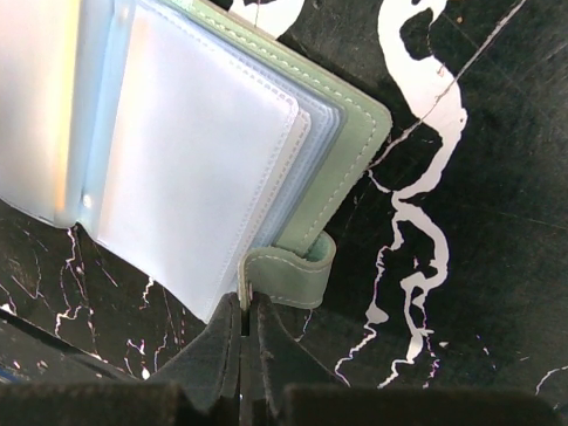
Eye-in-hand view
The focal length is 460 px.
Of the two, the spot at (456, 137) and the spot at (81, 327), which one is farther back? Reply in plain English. Of the spot at (456, 137) and the spot at (81, 327), the more distant from the viewpoint is the spot at (81, 327).
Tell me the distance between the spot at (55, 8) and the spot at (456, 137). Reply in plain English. The spot at (55, 8) and the spot at (456, 137) are 0.113 m apart.
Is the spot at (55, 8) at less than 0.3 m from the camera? yes
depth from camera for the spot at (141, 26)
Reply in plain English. The spot at (141, 26) lies at roughly 0.123 m from the camera.
